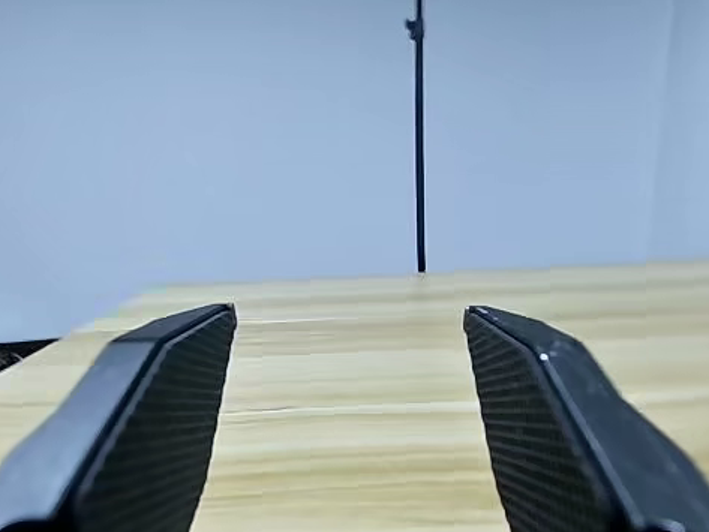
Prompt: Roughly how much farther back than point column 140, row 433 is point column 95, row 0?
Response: about 155.2 cm

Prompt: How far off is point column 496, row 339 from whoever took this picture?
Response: about 8.1 cm

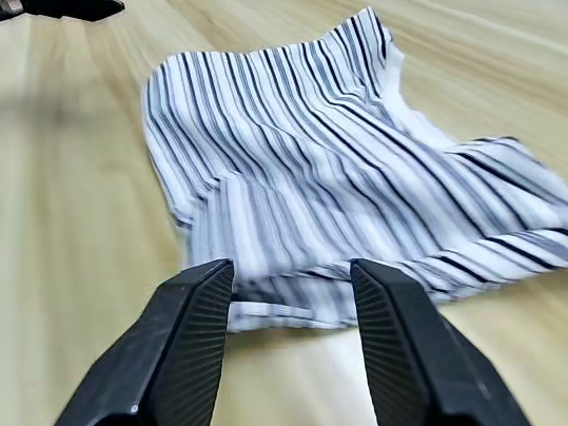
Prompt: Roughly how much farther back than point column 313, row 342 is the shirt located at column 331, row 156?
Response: about 7.4 cm

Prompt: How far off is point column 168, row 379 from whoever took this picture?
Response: about 5.5 cm

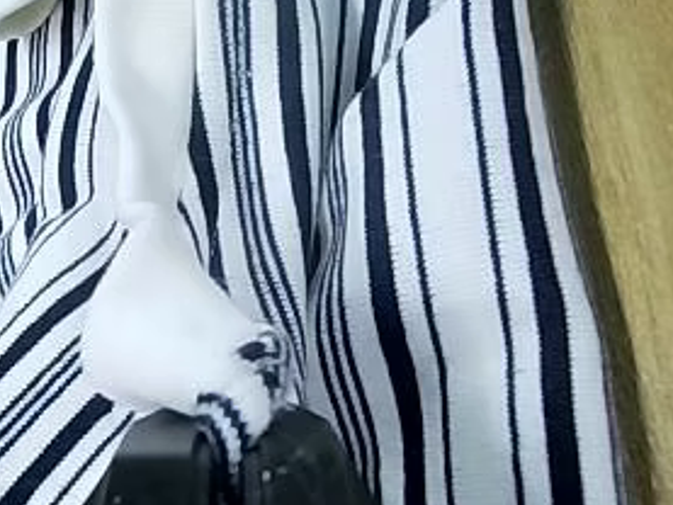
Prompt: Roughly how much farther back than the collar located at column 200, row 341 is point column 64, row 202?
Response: about 5.0 cm

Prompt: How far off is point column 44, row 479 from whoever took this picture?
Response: about 11.1 cm

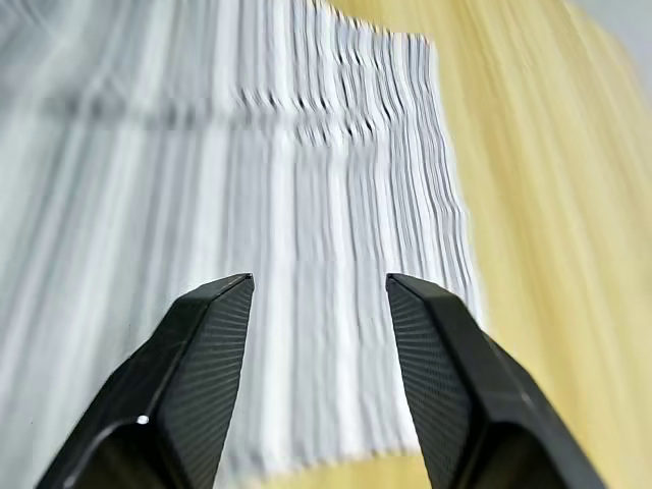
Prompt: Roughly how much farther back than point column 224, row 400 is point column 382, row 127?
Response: about 15.4 cm

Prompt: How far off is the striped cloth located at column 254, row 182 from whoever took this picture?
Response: about 18.0 cm

